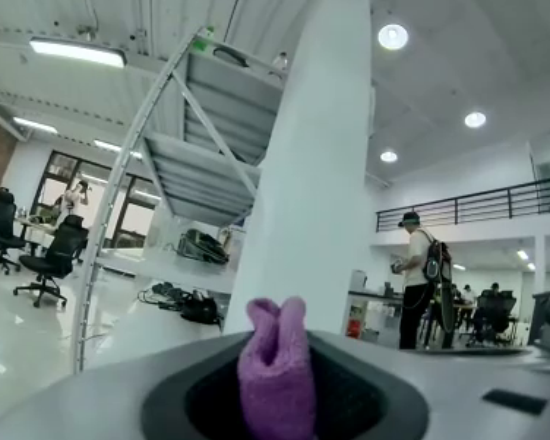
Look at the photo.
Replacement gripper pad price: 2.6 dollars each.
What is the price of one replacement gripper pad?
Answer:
2.6 dollars
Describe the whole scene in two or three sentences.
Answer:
This is a bright, open office or workshop with a white pillar in the middle and a tall metal shelving unit beside it. A soft purple item sits in the foreground, and there are office chairs and windows on the left. On the right, a person in a cap stands wearing a bag, with a black railing above and more people further back.
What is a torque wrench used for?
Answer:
A torque wrench is used to tighten a bolt or nut to a set amount of torque.
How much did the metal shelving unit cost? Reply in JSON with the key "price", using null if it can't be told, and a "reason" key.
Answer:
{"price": null, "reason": "The photo doesn't show what the shelving unit cost."}
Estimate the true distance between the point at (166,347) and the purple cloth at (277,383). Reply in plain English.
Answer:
From the point at (166,347) to the purple cloth at (277,383) it is 110.0 centimetres.
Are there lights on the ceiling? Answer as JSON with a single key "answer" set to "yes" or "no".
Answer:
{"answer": "yes"}
